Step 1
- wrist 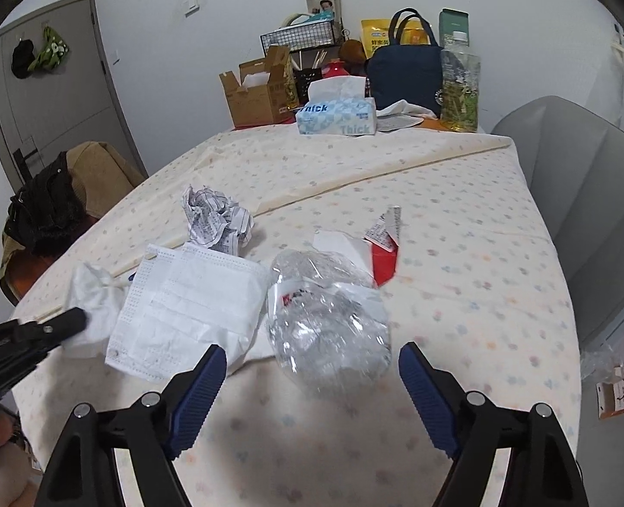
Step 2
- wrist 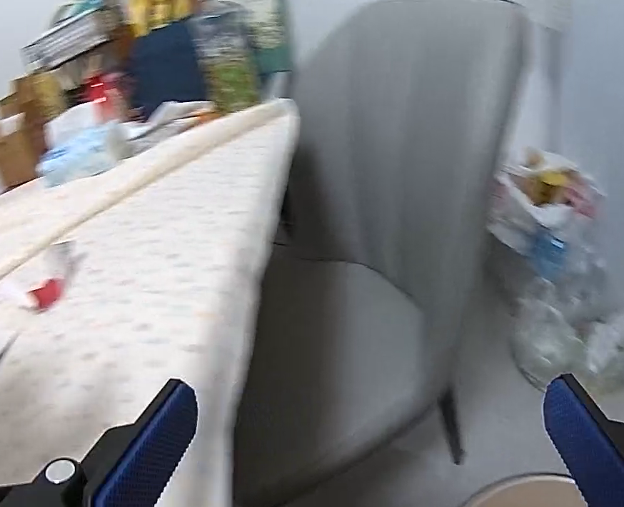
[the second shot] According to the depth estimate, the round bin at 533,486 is four hundred eighteen millimetres from the camera.
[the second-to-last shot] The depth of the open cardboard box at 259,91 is five hundred forty-four millimetres.
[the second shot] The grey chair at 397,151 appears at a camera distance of six hundred forty-two millimetres.
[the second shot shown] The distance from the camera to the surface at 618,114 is seven hundred seventy-seven millimetres.
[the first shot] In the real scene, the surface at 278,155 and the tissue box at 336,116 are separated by one hundred twenty-seven millimetres, point to point.
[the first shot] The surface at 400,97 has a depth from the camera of five hundred twenty-six millimetres.
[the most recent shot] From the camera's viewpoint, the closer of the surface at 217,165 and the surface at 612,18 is the surface at 217,165.
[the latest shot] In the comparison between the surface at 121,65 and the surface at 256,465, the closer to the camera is the surface at 256,465.
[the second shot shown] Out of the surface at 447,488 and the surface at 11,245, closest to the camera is the surface at 11,245.
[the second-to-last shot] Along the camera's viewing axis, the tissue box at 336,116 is four hundred ten millimetres out.
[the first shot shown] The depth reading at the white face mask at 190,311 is one hundred forty-seven millimetres.
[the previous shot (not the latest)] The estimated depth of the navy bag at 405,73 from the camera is four hundred eighty-four millimetres.
